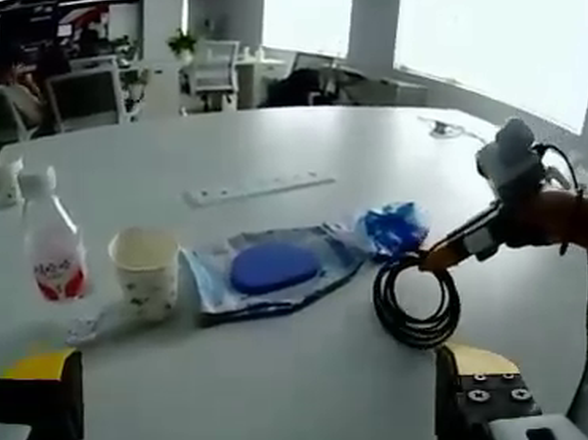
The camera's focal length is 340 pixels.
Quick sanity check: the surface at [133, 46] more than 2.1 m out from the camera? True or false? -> true
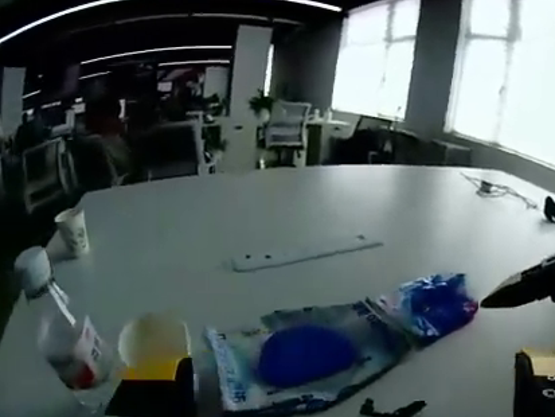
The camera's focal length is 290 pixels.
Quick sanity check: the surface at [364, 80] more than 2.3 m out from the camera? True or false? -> true
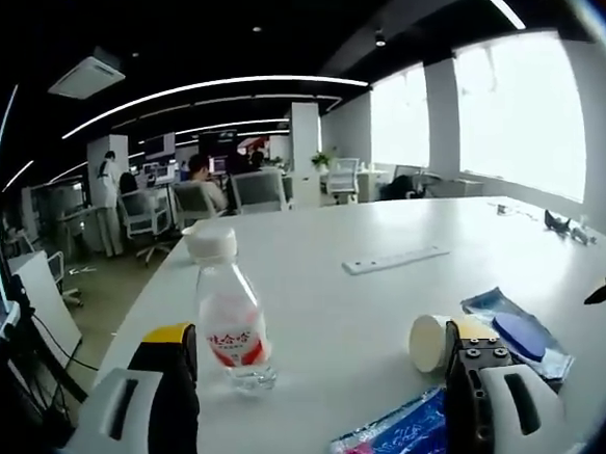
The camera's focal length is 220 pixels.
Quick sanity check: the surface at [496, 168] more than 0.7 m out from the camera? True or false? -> true
